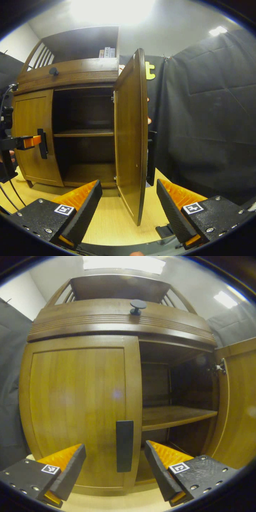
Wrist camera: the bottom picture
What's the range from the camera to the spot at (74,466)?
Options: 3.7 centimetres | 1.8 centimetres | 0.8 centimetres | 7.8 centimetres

7.8 centimetres

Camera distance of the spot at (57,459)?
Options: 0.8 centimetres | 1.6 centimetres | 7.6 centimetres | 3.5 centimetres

7.6 centimetres

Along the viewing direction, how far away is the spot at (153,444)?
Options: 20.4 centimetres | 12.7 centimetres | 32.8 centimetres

12.7 centimetres

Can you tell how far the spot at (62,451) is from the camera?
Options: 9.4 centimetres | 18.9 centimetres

9.4 centimetres

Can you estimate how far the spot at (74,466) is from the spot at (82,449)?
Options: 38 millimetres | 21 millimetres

38 millimetres

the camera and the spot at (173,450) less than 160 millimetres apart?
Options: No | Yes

Yes

